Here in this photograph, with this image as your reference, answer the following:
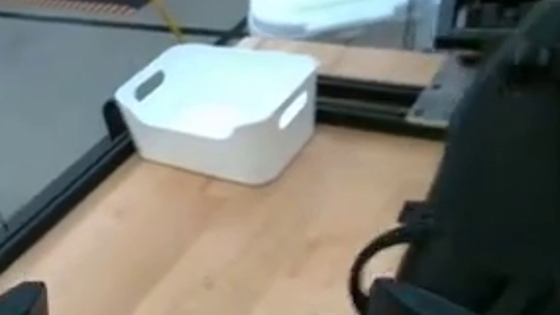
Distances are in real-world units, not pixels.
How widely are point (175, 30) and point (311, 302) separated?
241.2 cm

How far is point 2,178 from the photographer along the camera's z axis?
2269 mm

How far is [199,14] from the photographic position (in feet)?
10.660

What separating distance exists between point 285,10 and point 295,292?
110.4cm

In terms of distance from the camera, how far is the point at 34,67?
3.025m

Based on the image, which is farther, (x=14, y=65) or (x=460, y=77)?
(x=14, y=65)

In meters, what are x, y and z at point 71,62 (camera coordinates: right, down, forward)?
(-1.011, -0.468, 3.010)

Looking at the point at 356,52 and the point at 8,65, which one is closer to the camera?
the point at 356,52

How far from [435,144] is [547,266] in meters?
0.507

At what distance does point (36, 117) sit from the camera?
261.0 cm

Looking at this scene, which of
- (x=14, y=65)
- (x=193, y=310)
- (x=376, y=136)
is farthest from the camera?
(x=14, y=65)

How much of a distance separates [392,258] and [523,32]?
392 mm

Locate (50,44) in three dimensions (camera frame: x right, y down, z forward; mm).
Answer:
(-1200, -598, 3225)

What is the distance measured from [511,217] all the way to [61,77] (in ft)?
9.660

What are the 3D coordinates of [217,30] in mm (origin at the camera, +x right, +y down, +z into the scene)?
(-307, -597, 3060)

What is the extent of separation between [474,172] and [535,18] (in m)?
0.043

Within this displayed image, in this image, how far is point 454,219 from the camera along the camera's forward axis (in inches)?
7.77

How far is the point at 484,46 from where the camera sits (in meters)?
0.242

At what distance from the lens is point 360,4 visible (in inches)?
59.38

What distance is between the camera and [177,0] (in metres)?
3.442

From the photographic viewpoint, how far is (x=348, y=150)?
704mm

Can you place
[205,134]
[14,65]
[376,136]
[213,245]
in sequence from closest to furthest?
[213,245] < [205,134] < [376,136] < [14,65]

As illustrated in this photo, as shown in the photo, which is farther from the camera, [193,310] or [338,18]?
[338,18]
